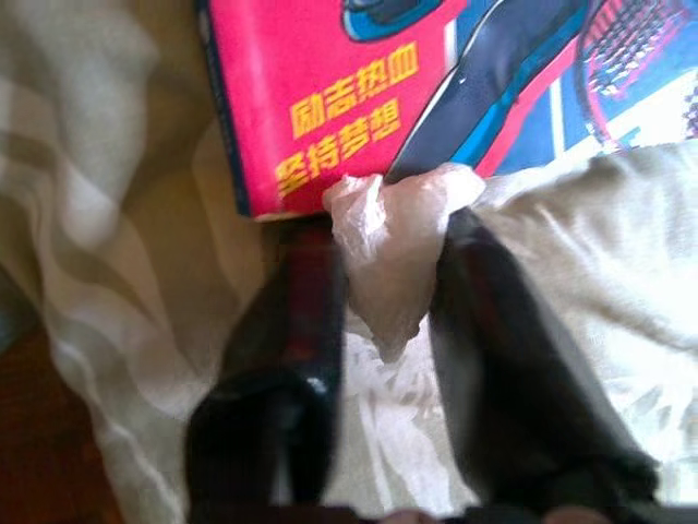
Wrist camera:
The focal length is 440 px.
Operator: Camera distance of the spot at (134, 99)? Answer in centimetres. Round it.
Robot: 8cm
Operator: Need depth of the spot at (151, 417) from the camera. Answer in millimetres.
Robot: 100mm
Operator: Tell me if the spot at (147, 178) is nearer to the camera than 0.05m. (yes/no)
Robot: No
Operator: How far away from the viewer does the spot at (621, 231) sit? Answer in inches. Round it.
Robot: 5in
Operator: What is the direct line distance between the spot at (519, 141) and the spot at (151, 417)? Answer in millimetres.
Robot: 105mm
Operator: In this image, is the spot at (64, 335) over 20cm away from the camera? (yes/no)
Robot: No
